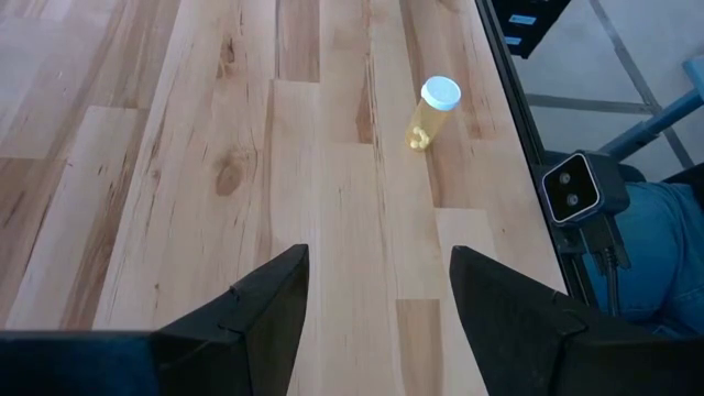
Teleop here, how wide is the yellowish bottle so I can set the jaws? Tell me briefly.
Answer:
Around 0.024 m across.
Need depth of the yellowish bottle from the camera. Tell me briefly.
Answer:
About 0.250 m from the camera.
